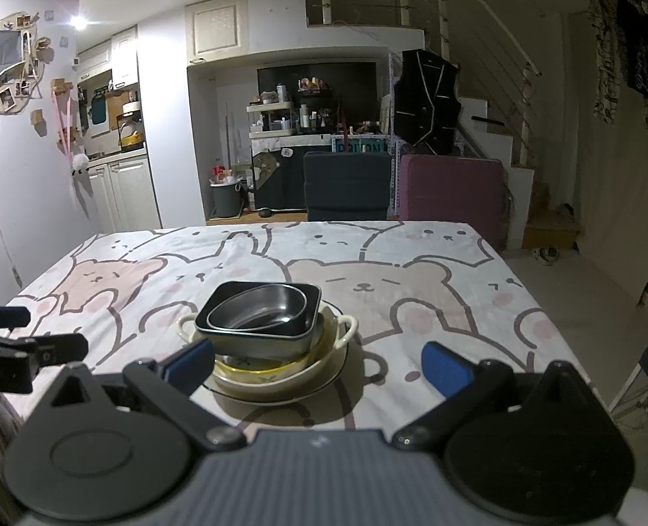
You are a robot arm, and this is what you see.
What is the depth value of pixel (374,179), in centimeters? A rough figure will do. 136 cm
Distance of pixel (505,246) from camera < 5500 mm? yes
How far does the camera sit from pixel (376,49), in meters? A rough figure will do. 1.84 m
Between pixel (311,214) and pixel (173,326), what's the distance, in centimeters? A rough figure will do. 108 cm
